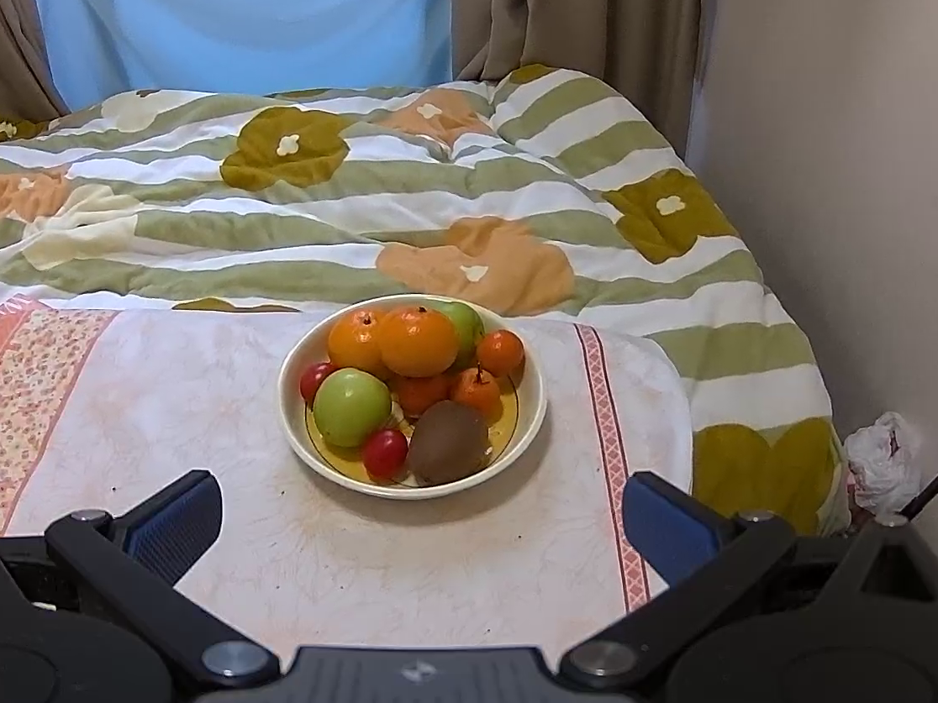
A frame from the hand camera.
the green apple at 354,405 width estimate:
2.2 inches
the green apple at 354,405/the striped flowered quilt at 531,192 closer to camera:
the green apple
